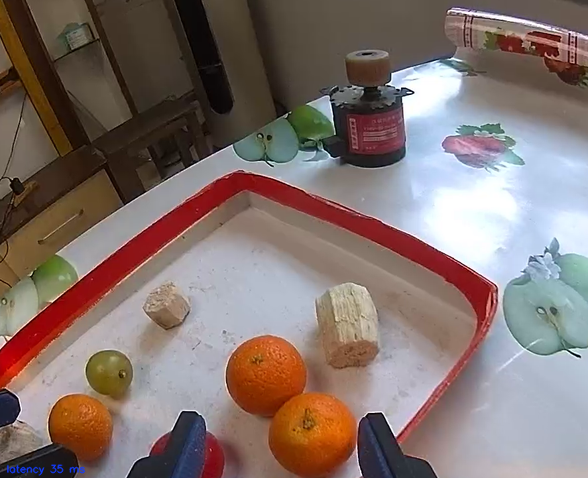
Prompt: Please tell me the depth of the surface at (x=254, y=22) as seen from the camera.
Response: 76.4 inches

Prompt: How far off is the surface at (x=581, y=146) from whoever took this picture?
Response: 12.4 inches

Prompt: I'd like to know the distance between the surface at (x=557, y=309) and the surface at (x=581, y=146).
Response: 8.7 inches

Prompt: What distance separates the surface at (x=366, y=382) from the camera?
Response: 7.2 inches

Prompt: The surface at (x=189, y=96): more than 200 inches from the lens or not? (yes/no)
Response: no

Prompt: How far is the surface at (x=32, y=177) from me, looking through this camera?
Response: 68.4 inches

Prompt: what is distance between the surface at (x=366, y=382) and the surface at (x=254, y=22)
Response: 84.9 inches

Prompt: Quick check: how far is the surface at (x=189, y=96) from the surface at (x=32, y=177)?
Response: 34.8 inches

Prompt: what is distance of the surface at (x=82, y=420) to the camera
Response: 6.4 inches

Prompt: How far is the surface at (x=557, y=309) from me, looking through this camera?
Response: 7.6 inches

